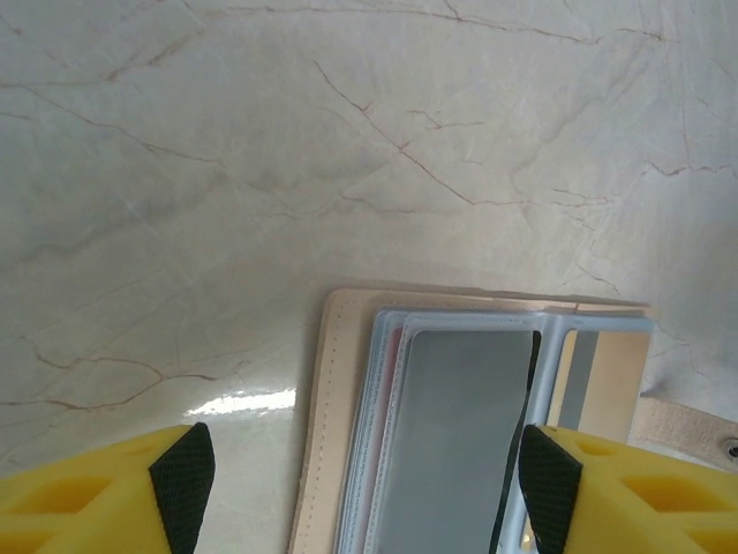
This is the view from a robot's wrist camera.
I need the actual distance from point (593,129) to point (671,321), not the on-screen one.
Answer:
10.8 centimeters
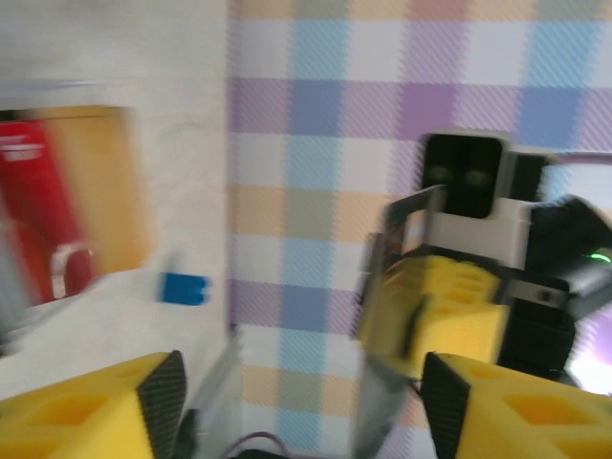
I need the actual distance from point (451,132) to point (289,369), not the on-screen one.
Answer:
62.8 centimeters
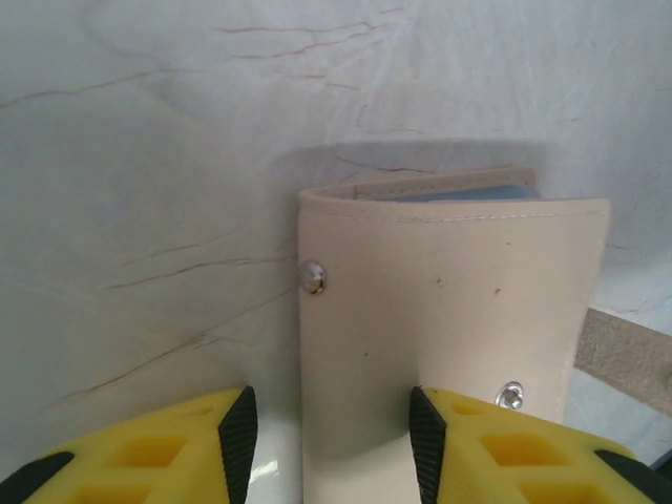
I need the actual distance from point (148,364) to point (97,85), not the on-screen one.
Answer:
5.0 centimeters
